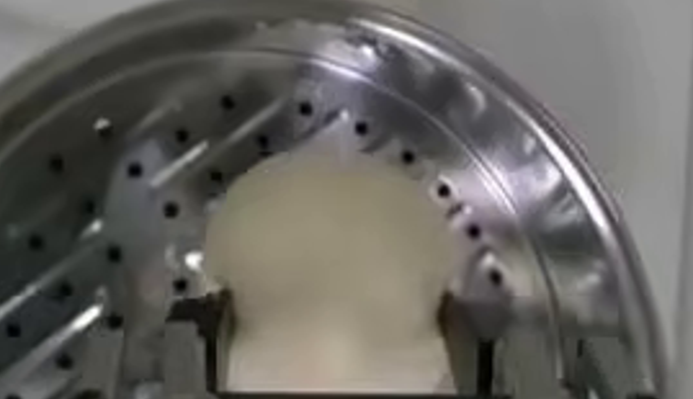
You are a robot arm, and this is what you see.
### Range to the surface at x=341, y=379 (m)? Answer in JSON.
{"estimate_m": 0.231}

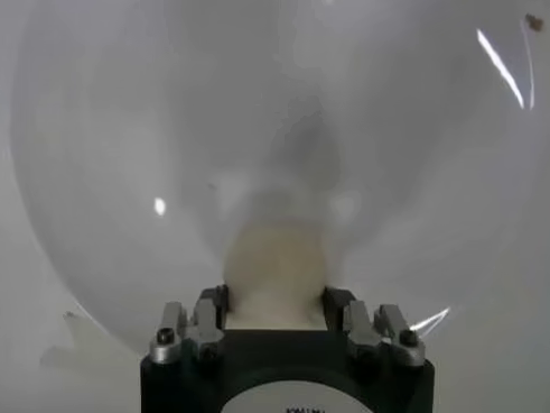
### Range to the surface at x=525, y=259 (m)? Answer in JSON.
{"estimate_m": 0.279}

